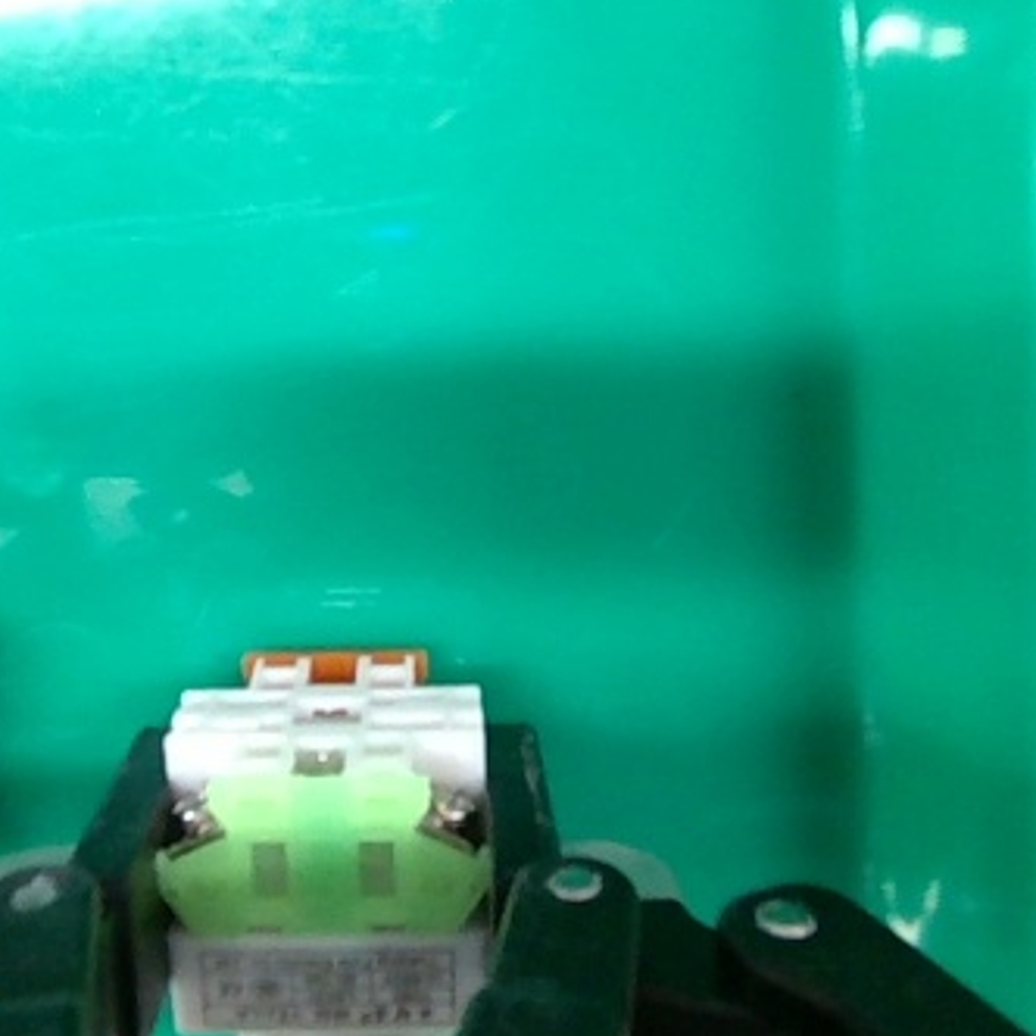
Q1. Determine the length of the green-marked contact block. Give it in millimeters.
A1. 36

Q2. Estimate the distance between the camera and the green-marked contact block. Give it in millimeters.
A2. 131

